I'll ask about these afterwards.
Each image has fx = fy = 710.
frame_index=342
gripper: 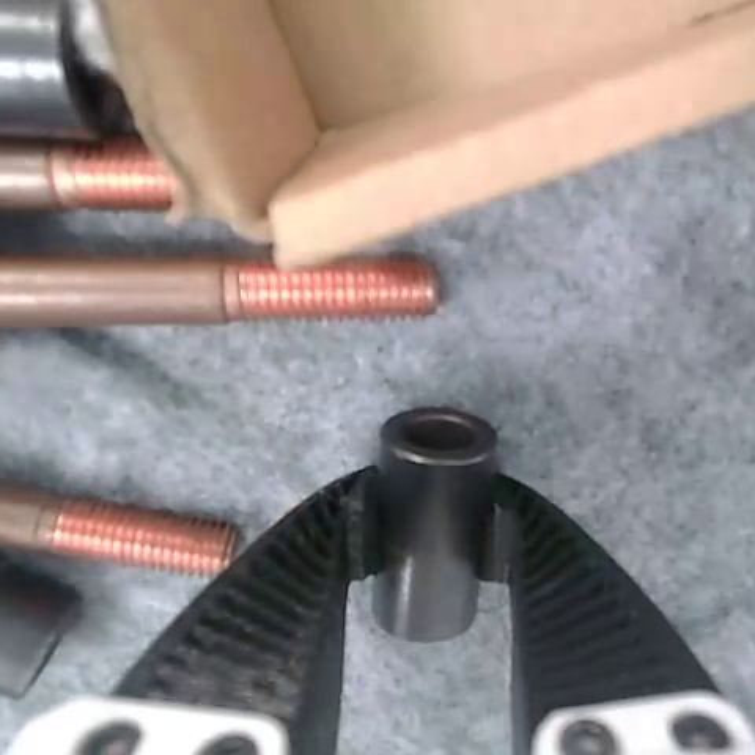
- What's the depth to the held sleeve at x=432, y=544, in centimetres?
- The depth is 10.8 centimeters.
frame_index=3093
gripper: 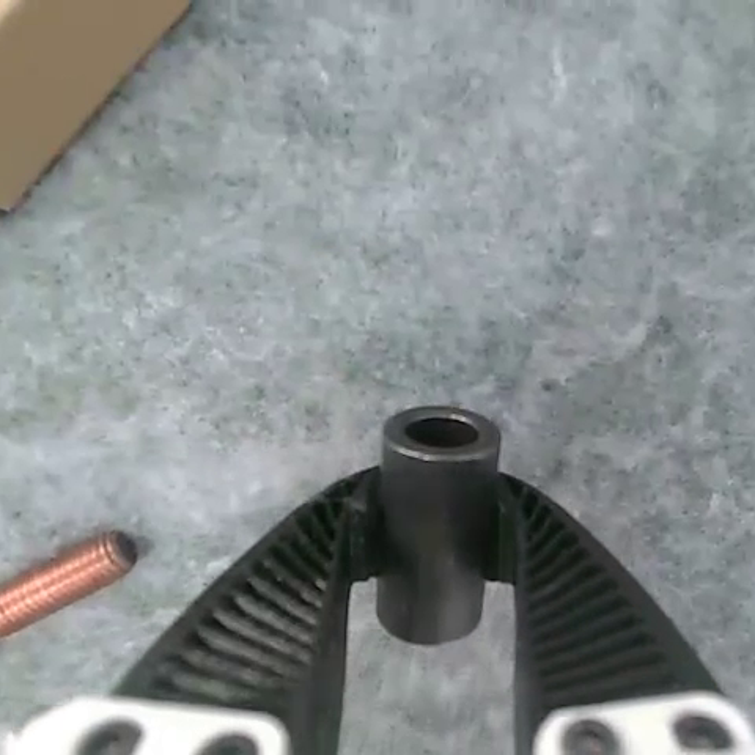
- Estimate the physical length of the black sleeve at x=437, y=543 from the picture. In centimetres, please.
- Roughly 4.0 centimeters at its longest.
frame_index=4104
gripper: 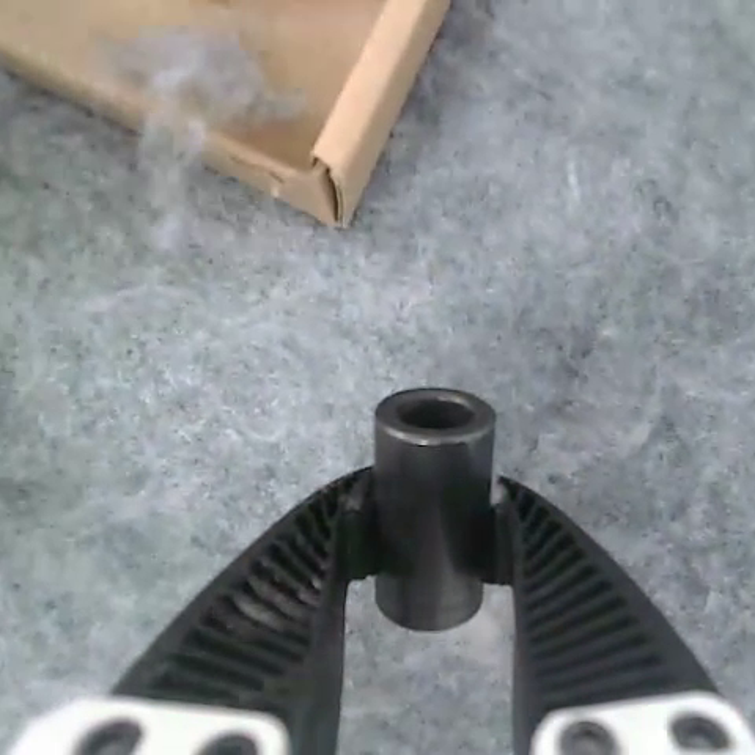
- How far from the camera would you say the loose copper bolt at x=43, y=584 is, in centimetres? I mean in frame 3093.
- It's 13.6 centimeters away.
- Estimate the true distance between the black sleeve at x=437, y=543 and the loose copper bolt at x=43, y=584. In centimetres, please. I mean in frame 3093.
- About 8.1 centimeters, straight-line.
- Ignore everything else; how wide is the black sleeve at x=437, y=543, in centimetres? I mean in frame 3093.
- Around 1.9 centimeters across.
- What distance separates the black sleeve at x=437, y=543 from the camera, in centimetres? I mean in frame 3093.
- Close to 11.4 centimeters.
